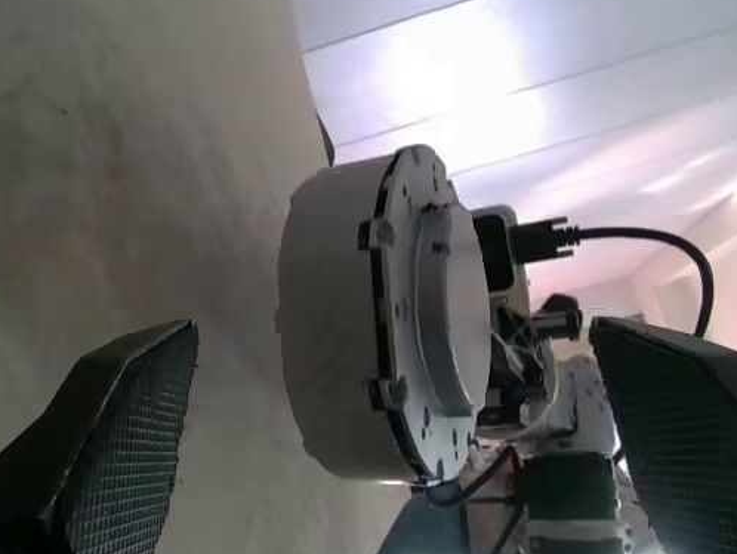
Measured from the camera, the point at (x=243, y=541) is twenty-three centimetres away.
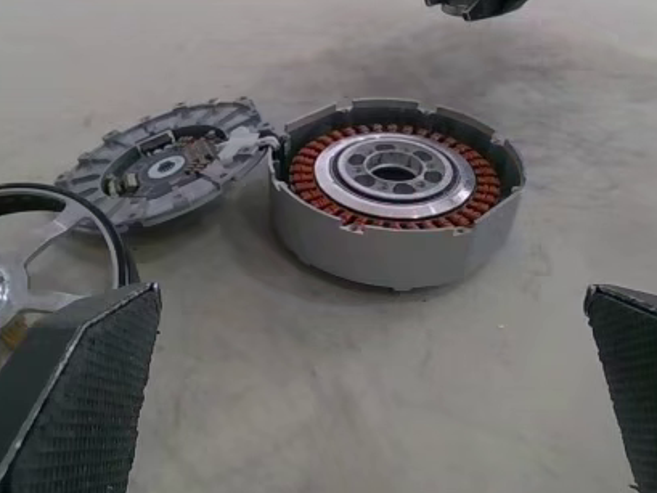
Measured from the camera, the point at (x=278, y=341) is twenty centimetres away.
